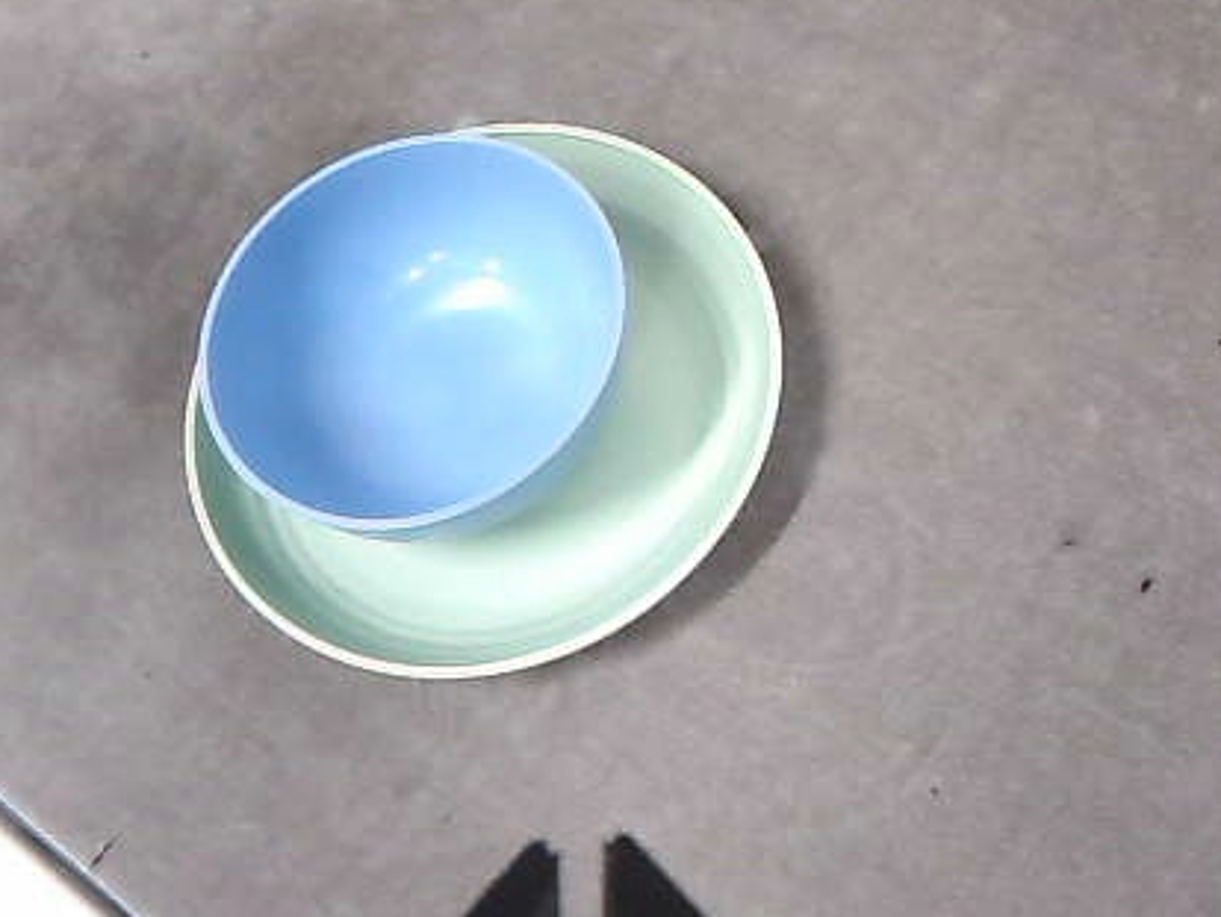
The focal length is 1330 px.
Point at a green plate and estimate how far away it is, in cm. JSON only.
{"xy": [529, 591], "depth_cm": 42.1}
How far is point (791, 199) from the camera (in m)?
0.463
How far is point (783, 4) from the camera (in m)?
0.493
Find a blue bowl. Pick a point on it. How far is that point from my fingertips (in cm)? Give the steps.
Where the fingertips would meet: at (585, 884), depth ≈ 12.3 cm
Blue bowl: at (417, 316), depth ≈ 45.9 cm
Forward = object depth − fingertip depth = 45.9 − 12.3 = 33.6 cm
Right of the fingertips ≈ -5.6 cm
Down from the fingertips ≈ -11.6 cm
Distance = √(forward² + right² + down²) = √(33.6² + (-5.6)² + (-11.6)²) = 36.0 cm
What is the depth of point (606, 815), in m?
0.397
